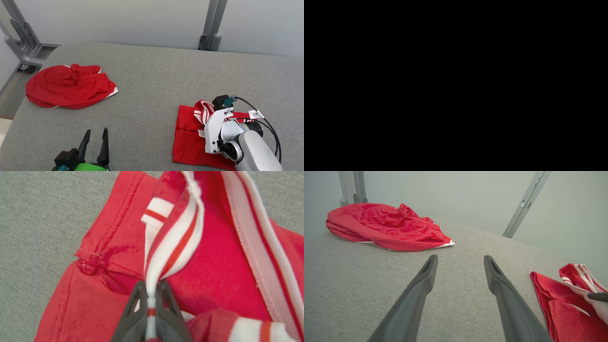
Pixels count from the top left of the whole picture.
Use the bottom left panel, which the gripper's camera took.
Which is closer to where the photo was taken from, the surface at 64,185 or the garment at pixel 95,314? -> Should be the garment at pixel 95,314.
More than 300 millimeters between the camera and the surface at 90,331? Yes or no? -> No
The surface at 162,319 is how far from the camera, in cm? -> I'd say 7.5 centimeters.
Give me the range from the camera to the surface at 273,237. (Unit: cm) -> I'd say 12.8 centimeters.
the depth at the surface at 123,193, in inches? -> I'd estimate 6.2 inches.
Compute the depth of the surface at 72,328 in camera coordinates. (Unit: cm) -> 14.7 centimeters from the camera.
